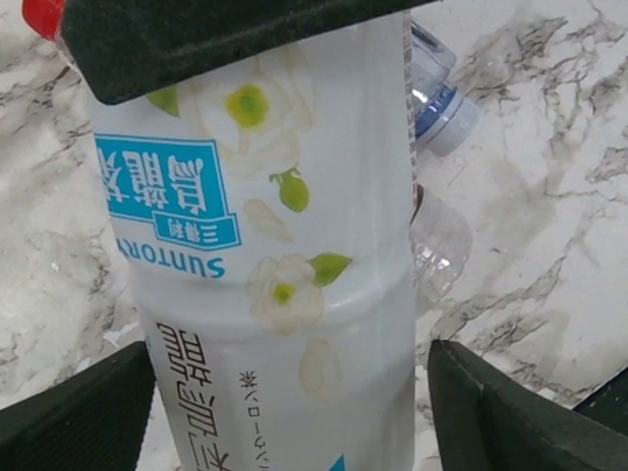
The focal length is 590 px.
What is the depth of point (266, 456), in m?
0.127
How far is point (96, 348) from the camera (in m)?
0.291
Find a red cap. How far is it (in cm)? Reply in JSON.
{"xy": [43, 6], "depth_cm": 25.1}
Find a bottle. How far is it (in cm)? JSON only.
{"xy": [255, 159], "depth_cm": 9.8}
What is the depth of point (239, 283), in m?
0.108
